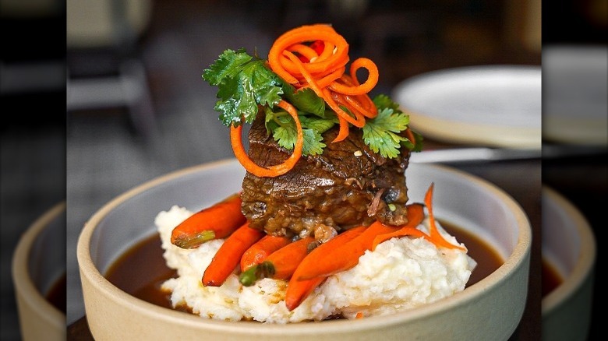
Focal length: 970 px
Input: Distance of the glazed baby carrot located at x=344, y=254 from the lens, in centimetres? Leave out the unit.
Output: 41.8
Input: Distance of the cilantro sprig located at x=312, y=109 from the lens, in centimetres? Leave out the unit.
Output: 44.0
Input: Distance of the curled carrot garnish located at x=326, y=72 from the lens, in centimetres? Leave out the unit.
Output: 43.8
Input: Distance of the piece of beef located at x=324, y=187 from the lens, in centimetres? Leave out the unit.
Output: 43.3
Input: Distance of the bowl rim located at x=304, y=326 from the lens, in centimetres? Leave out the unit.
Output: 37.5
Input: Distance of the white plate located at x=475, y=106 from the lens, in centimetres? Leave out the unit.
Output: 81.5
